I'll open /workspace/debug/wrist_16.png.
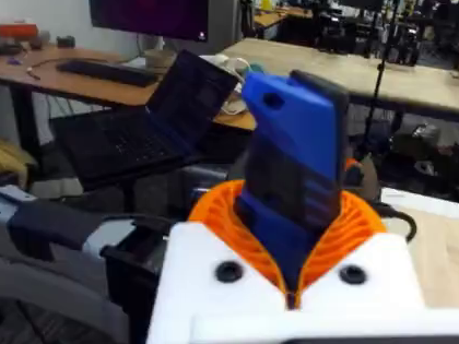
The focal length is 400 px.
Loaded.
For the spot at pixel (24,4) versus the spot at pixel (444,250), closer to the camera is the spot at pixel (444,250).
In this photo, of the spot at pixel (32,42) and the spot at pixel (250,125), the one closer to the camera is the spot at pixel (250,125).
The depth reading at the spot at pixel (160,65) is 6.3 ft.
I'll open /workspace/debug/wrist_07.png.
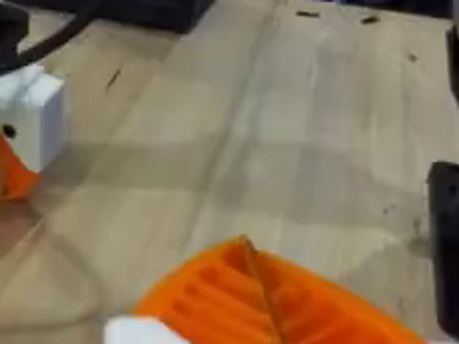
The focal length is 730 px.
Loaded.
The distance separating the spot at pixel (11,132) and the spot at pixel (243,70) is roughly 1.1 ft.
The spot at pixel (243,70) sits 2.5 ft from the camera.
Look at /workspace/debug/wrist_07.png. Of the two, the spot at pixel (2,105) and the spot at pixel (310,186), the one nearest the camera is the spot at pixel (2,105).
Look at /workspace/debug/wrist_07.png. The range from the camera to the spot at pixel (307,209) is 1.8 ft.
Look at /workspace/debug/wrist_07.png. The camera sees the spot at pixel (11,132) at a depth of 1.4 ft.
